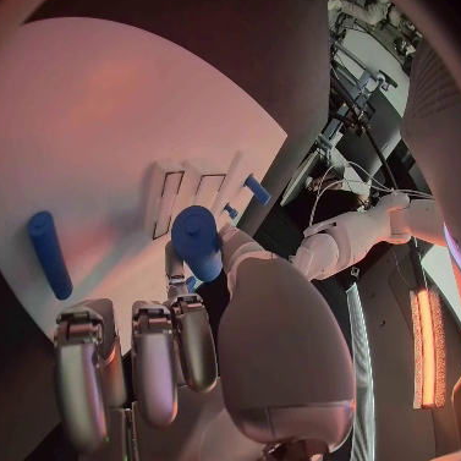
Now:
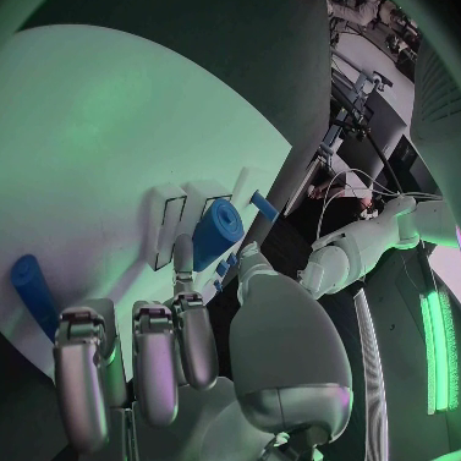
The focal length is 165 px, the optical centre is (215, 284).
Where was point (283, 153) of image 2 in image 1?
[278, 141]
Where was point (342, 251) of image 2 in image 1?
[333, 239]
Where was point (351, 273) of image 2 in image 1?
[340, 261]
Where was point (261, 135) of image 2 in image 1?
[256, 121]
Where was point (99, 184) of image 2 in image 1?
[109, 154]
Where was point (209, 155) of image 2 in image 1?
[206, 137]
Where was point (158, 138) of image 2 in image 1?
[161, 119]
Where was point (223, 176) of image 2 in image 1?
[218, 157]
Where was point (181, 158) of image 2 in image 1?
[181, 137]
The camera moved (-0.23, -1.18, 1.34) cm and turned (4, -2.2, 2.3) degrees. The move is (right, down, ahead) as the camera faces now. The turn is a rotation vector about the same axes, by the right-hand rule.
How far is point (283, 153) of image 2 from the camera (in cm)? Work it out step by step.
In image 1: (278, 141)
Lens distortion: too large to triangulate
Estimated depth ≈ 22.6 cm
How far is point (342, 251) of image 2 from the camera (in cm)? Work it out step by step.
In image 1: (333, 239)
Lens distortion: too large to triangulate
Estimated depth ≈ 28.1 cm
